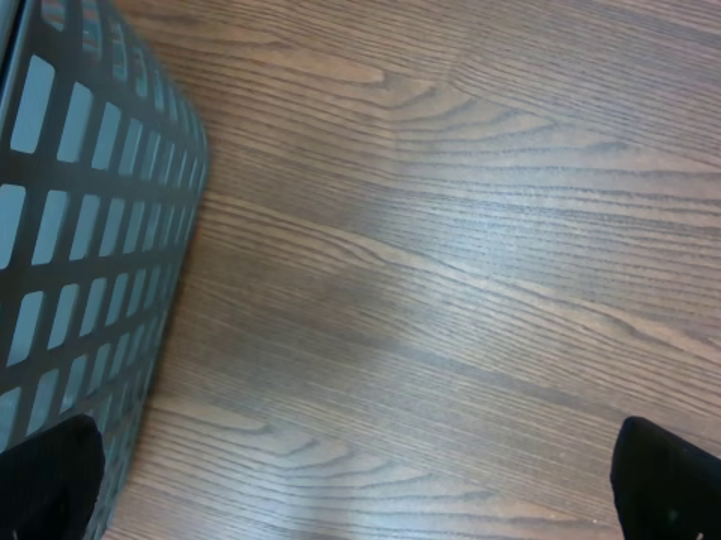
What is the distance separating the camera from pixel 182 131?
0.269 metres

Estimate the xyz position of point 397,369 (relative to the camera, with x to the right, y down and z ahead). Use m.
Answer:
(0.028, 0.077, 0.377)

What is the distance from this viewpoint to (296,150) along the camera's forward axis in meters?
0.368

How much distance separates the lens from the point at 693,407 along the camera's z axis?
1.221 ft

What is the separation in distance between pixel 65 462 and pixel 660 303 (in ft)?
1.301

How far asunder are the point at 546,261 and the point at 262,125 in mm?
237

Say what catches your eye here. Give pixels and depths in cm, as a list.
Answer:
- brown wood-grain tabletop [469, 225]: 36.8 cm
- grey plastic grid-walled basket [63, 270]: 17.8 cm

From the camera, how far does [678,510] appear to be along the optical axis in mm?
73

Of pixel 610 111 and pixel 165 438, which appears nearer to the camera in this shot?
pixel 610 111

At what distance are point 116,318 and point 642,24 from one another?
0.402 m

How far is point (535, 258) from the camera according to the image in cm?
36.8

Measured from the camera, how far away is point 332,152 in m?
0.368

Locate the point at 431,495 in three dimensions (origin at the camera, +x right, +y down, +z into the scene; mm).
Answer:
(56, 178, 383)

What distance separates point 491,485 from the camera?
15.00 inches

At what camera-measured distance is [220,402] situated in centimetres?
38.4

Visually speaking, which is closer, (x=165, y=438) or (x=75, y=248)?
(x=75, y=248)

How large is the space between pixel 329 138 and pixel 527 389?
0.798 ft

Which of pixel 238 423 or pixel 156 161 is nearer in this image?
pixel 156 161
